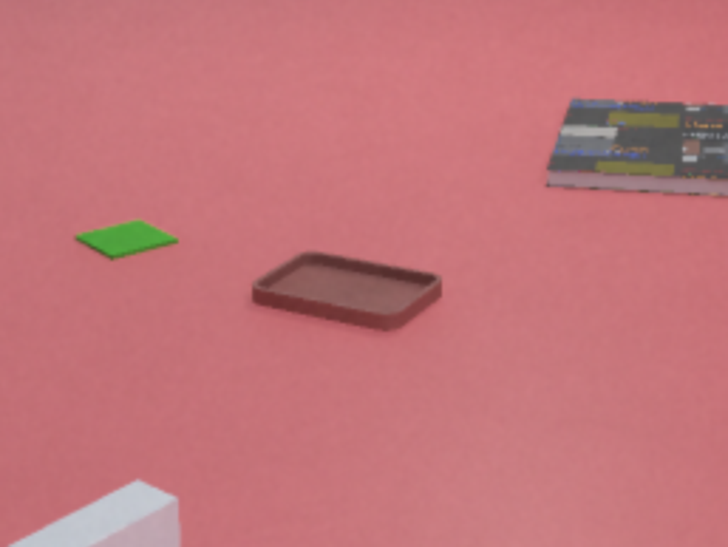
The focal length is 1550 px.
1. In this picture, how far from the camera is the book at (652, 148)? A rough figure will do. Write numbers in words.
One thousand two hundred seventy-four millimetres.
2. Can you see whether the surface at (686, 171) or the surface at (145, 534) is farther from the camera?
The surface at (686, 171).
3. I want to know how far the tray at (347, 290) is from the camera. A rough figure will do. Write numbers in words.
One thousand nineteen millimetres.
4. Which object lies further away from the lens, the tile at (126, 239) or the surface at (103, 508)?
The tile at (126, 239).
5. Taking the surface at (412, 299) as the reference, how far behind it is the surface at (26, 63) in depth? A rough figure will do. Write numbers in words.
Six hundred fifty-five millimetres.
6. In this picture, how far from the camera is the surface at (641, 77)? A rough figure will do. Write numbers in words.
One thousand five hundred forty-nine millimetres.
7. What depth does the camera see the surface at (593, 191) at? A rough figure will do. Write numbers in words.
One thousand two hundred eighteen millimetres.
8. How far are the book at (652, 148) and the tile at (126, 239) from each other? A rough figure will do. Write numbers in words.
Four hundred forty-two millimetres.
